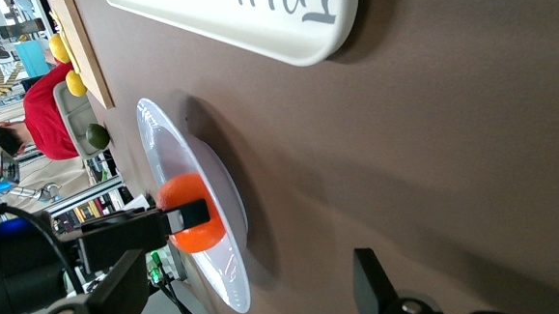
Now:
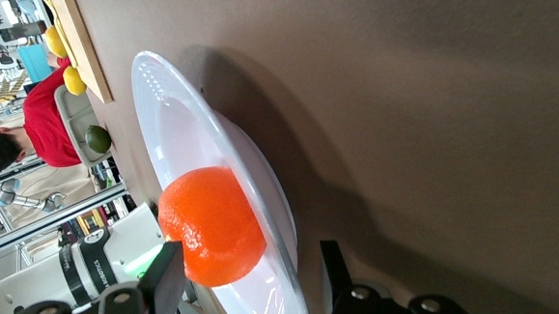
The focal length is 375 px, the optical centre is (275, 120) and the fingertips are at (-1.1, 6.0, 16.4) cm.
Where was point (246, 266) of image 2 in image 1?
[213, 237]
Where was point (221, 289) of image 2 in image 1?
[198, 254]
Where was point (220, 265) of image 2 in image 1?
[197, 238]
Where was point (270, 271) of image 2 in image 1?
[229, 244]
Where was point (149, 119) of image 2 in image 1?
[148, 140]
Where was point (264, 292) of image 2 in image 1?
[227, 257]
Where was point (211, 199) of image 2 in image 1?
[193, 196]
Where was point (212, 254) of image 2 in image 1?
[192, 231]
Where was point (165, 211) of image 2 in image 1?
[160, 202]
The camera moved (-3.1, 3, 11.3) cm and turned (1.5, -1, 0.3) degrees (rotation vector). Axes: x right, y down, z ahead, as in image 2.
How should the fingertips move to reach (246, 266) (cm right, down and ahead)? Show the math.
Match in image 1: (213, 237)
Lens distortion: small
With the camera's turn undone = (213, 237) rotated by (-1.5, 1, -0.3) degrees = (220, 248)
Shift in x = 220 - 246 = -26 px
Pixels from centre = 220 - 275 = -55 px
Depth = (focal length * move right - pixels from centre * move ahead) / shift = (375 * (-3.1) - (-55) * 11.3) / (-26) = (-1162.5 - (-621.5)) / (-26) = -541 / (-26) = 20.8 cm
Right of the camera = (x - centre x) * depth / focal length = (246 - 275) * 20.8 / 375 = -1.6 cm
Down from the camera = (y - centre y) * depth / focal length = (266 - 120) * 20.8 / 375 = 8.1 cm
Offset = (right, down, depth) - fingertips = (-1.6, 8.1, 20.8) - (-1.1, 6.0, 16.4) = (-0.5, 2.1, 4.4) cm
Is that point where the fingertips would close? no
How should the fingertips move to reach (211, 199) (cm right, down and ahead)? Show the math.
Match in image 1: (193, 196)
Lens distortion: small, but the parallax is too slight for a reliable depth
Estimated depth ~ 19.5 cm
Right of the camera = (x - centre x) * depth / focal length = (211 - 275) * 19.5 / 375 = -3.3 cm
Down from the camera = (y - centre y) * depth / focal length = (199 - 120) * 19.5 / 375 = 4.1 cm
Offset = (right, down, depth) - fingertips = (-3.3, 4.1, 19.5) - (-1.1, 6.0, 16.4) = (-2.2, -1.9, 3.1) cm
Is that point where the fingertips would close? no
